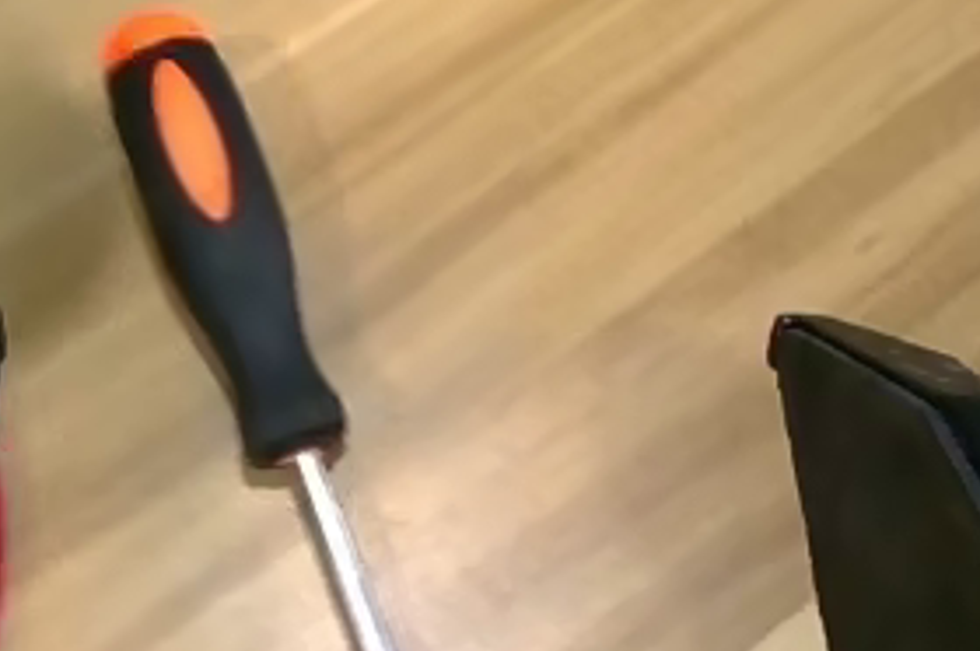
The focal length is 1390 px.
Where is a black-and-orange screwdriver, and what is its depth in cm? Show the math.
Position in the image: (180, 117)
Endpoints: (249, 457), (345, 425)
Span in the image = √((345 - 249)² + (457 - 425)²) = 101 px
True span ≈ 1.7 cm
Depth = focal length · true span / span in the image = 1390 · 1.7 / 101 = 23.4 cm
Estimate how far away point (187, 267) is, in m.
0.234
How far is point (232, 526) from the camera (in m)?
0.228
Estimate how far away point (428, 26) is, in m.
0.264
